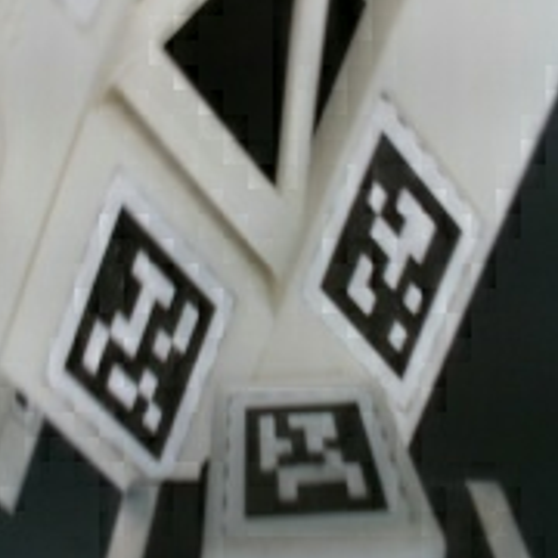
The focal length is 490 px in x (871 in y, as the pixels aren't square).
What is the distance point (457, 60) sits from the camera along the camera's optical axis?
0.290ft

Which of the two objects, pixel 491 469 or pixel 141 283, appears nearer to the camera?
pixel 141 283

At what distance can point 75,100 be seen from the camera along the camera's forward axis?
8.4 centimetres

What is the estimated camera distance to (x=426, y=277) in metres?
0.095

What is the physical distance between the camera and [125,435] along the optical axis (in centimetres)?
9.5

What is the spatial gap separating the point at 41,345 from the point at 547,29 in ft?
0.322

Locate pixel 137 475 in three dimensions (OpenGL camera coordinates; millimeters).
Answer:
(-28, -22, -97)

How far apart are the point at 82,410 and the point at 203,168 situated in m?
0.035

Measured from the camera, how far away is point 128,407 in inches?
3.71

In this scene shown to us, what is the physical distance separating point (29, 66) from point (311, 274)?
0.054 meters

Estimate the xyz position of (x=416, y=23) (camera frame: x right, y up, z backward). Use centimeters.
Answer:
(2.5, 2.6, -8.7)

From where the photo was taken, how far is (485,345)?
0.194 metres

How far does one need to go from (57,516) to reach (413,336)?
0.168 m

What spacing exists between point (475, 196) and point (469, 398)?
116 mm

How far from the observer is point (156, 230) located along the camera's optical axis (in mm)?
89

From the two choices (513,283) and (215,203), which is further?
(513,283)

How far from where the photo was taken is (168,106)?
0.306 ft

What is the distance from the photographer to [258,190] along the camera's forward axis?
0.096 metres

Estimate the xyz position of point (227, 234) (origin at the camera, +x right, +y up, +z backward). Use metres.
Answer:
(-0.010, 0.005, -0.097)

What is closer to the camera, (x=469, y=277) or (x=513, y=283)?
(x=469, y=277)

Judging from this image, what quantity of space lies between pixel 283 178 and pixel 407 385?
34 millimetres
